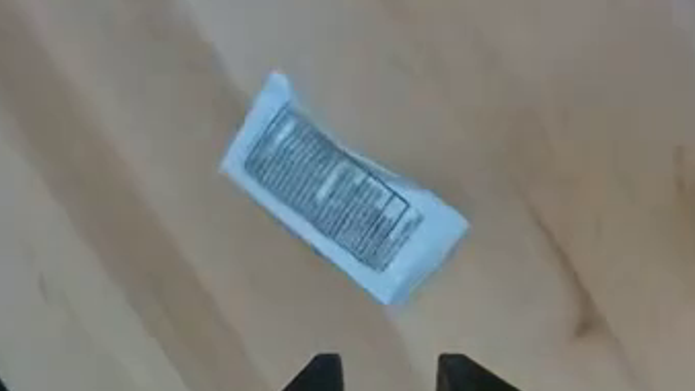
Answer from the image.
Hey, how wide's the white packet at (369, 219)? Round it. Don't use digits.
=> Three centimetres
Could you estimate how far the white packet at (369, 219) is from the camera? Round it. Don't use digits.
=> Seventeen centimetres
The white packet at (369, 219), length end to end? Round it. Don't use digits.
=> Six centimetres
